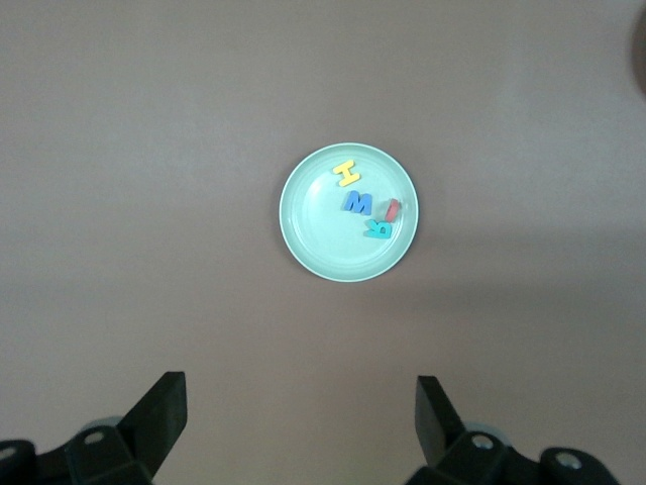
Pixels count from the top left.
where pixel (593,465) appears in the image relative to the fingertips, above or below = below
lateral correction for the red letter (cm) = 10.8 to the right
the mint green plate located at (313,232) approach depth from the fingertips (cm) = 43.1
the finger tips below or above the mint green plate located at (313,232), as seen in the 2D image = below
